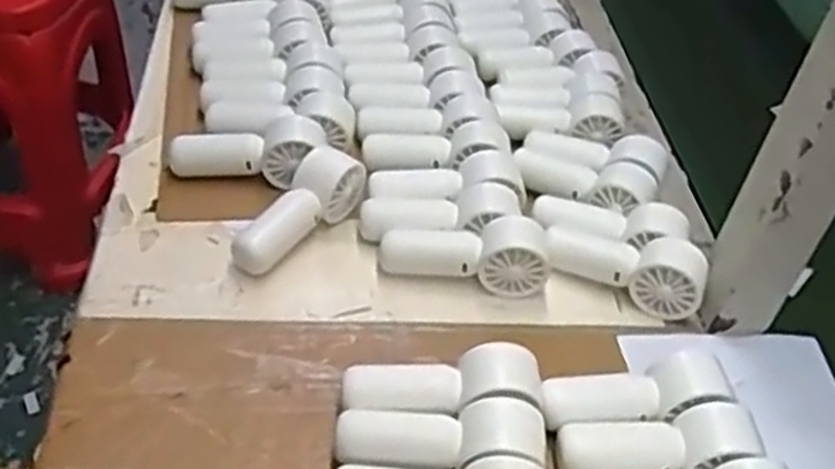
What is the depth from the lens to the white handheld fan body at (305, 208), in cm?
59.9
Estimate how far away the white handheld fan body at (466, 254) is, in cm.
58.8
